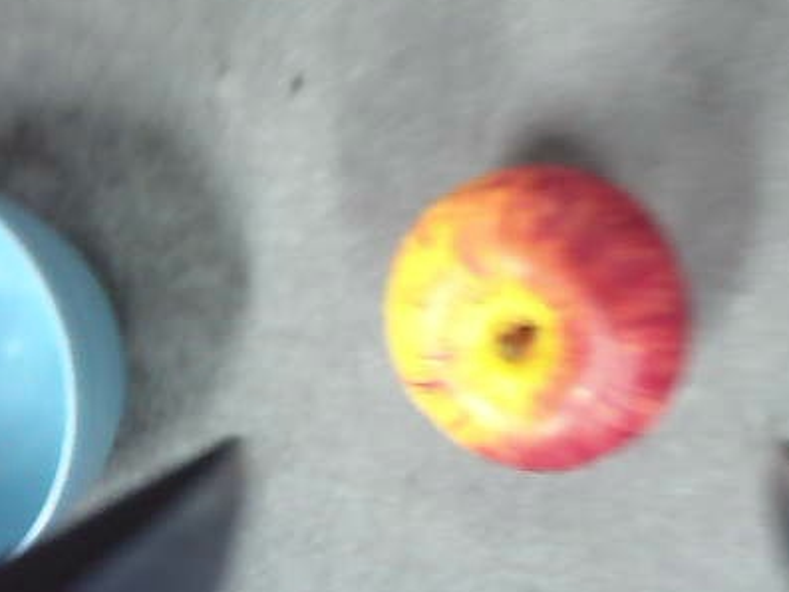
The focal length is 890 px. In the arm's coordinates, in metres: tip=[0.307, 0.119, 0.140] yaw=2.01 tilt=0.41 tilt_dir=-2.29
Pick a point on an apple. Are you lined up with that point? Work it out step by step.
Apple: at (537, 316)
Going straight down, the gripper lands at: (568, 400)
Gap right in the image ≈ -0.007 m
Gap up in the image ≈ 0.020 m
Image right, in the arm's axes = (cos(yaw), sin(yaw)) = (cos(2.01), sin(2.01)) = (-0.425, 0.905)
Image up, in the arm's axes = (-sin(yaw), cos(yaw)) = (-0.905, -0.425)
Move = gap right × image right + gap up × image up = -0.007 × (-0.425, 0.905) + 0.020 × (-0.905, -0.425) = (-0.015, -0.015) m
Target = tip + move = (0.307, 0.119) + (-0.015, -0.015) = (0.292, 0.104) m
Length of the move = √((-0.015)² + (-0.015)²) = 0.021 m
Lined up (within 0.02 m)? 0.021 ≥ 0.02, so no
